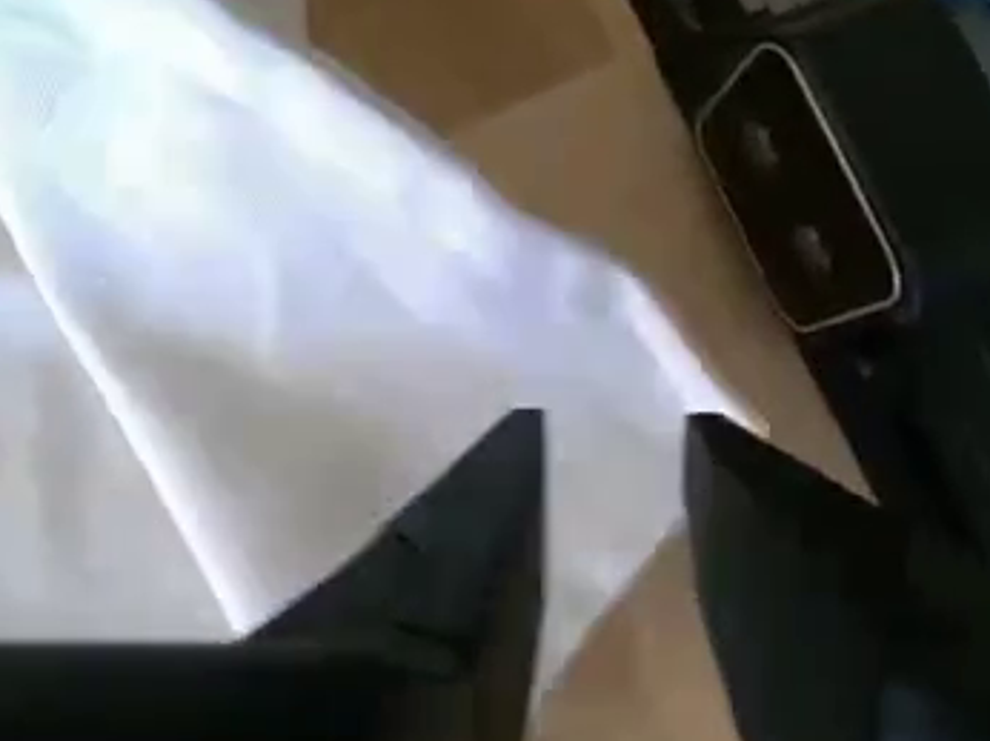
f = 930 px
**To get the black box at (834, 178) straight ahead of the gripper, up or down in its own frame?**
Up

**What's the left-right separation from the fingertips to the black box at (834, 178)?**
Right by 3.2 cm

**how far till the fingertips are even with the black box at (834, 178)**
2.9 cm

